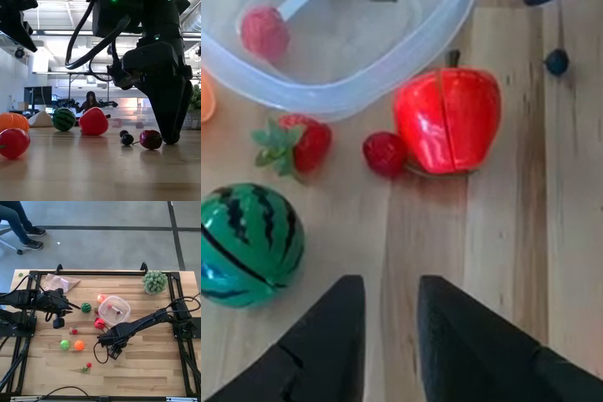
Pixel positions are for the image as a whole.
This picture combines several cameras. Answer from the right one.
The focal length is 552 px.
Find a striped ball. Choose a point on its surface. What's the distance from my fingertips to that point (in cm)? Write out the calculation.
Where the fingertips would meet: pixel (402, 304), depth ≈ 11.0 cm
Striped ball: pixel (242, 243), depth ≈ 25.0 cm
Forward = object depth - fingertip depth = 25.0 - 11.0 = 14.0 cm
Right of the fingertips ≈ -6.0 cm
Down from the fingertips ≈ -0.3 cm
Straight-line distance = √(forward² + right² + down²) = √(14.0² + (-6.0)² + (-0.3)²) = 15.2 cm
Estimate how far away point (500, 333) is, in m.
0.08
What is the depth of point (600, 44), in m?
0.34
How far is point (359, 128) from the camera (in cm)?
33.2
